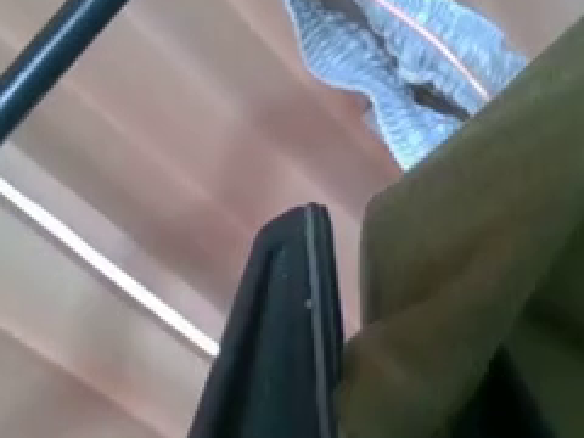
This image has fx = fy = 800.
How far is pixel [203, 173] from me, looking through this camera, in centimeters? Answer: approx. 70.3cm
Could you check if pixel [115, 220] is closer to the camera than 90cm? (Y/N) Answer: Y
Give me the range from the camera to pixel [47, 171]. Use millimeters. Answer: approx. 645mm
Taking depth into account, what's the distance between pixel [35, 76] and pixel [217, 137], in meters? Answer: approx. 0.375m
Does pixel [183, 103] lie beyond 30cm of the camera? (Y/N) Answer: Y
